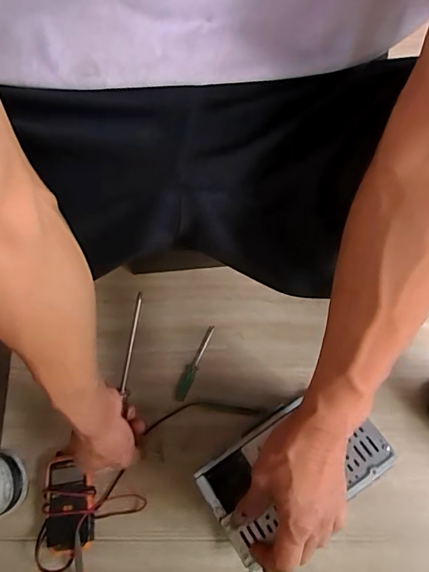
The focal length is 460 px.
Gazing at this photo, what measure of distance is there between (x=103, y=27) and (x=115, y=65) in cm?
2.3

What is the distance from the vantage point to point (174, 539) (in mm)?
591

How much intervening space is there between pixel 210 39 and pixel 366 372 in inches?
10.22

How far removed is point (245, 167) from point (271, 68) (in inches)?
2.90

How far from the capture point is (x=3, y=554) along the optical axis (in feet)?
1.931

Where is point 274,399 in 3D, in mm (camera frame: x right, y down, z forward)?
(85, 163, 649)

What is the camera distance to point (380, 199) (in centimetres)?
29.4

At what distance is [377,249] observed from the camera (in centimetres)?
30.2

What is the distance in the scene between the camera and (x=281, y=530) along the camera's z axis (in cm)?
36.4

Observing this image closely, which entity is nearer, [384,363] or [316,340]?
[384,363]

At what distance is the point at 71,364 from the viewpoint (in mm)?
405

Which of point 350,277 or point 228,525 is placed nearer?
point 350,277

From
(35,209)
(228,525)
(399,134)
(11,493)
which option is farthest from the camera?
(11,493)

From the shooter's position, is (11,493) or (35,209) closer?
(35,209)

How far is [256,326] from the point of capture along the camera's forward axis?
0.677 meters

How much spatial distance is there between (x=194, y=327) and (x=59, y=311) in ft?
1.107

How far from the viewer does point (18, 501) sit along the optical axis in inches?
23.22

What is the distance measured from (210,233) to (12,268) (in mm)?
163

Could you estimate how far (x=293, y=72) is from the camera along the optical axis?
1.082 feet

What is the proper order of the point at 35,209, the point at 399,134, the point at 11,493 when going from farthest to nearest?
the point at 11,493
the point at 35,209
the point at 399,134

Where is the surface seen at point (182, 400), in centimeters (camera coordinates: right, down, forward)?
(-4.6, 16.6, 66.3)

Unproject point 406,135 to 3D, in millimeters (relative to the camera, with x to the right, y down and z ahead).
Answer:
(113, -89, 270)

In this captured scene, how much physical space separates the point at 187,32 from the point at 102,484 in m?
0.538
